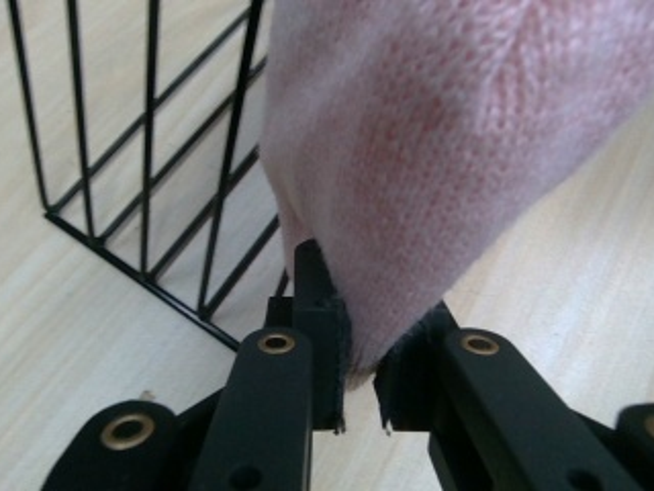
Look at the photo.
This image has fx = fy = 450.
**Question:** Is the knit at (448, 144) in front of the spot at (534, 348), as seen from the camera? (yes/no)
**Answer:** yes

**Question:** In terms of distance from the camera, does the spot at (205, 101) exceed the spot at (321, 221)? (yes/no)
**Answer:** yes

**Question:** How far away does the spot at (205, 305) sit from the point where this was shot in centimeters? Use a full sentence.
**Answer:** The scene depth at the spot at (205, 305) is 20.0cm.

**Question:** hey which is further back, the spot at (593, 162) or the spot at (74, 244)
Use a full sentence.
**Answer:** Of the spot at (593, 162) and the spot at (74, 244), the more remote from the camera is the spot at (593, 162).

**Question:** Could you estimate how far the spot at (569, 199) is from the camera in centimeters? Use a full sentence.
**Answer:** The scene depth at the spot at (569, 199) is 23.5cm.

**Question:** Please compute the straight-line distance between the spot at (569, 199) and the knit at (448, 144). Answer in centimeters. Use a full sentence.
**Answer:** In the real scene, the spot at (569, 199) and the knit at (448, 144) are separated by 20.9cm, point to point.

